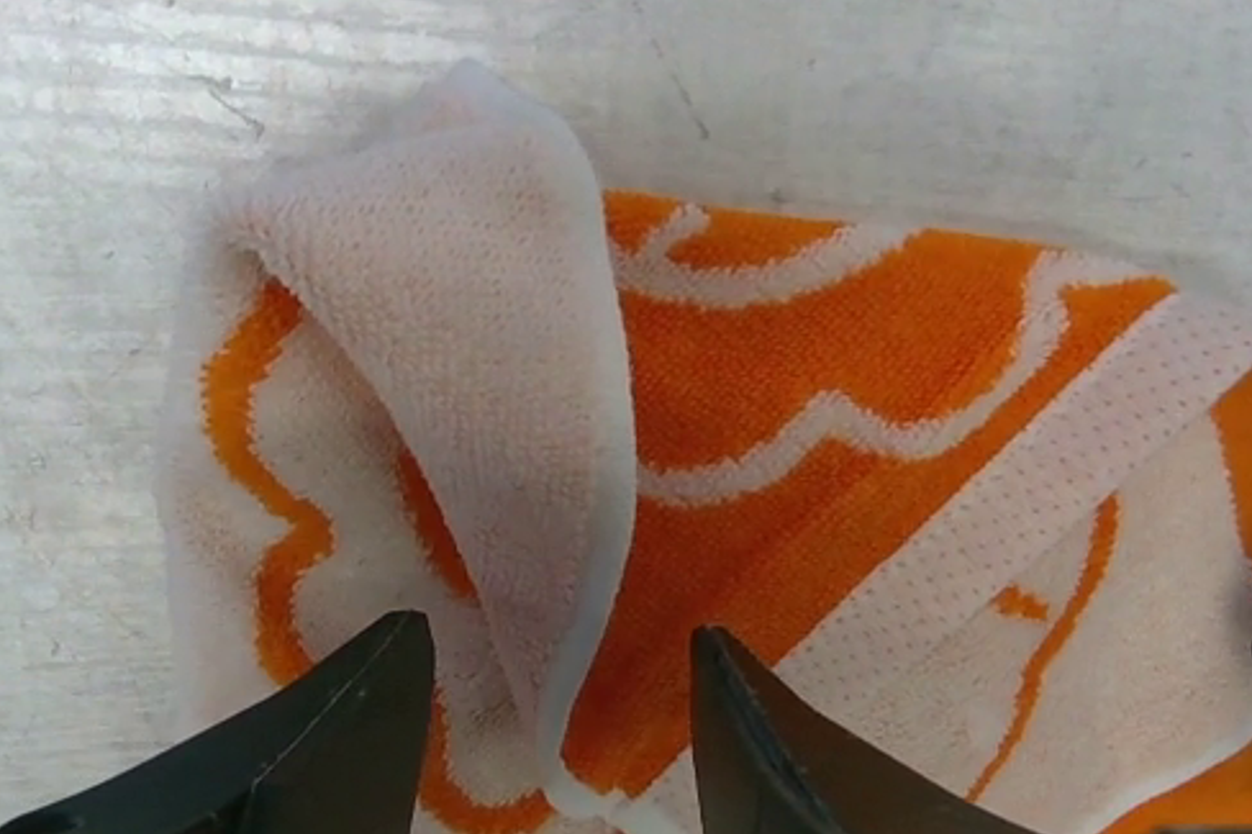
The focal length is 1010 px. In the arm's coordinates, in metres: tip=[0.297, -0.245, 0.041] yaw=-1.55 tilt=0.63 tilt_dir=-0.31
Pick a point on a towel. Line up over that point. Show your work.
Towel: at (981, 478)
Going straight down, the gripper lands at: (546, 623)
Gap right in the picture ≈ 0.075 m
Gap up in the picture ≈ 0.018 m
Picture right, in the arm's axes = (cos(yaw), sin(yaw)) = (cos(-1.55), sin(-1.55)) = (0.021, -1.000)
Picture up, in the arm's axes = (-sin(yaw), cos(yaw)) = (1.000, 0.021)
Move = gap right · picture right + gap up · picture up = 0.075 · (0.021, -1.000) + 0.018 · (1.000, 0.021) = (0.020, -0.075) m
Goal = tip + move = (0.297, -0.245) + (0.020, -0.075) = (0.317, -0.320) m
Distance to move = √(0.020² + (-0.075)²) = 0.078 m
Lined up before moving (within 0.02 m)? 0.078 ≥ 0.02, so no
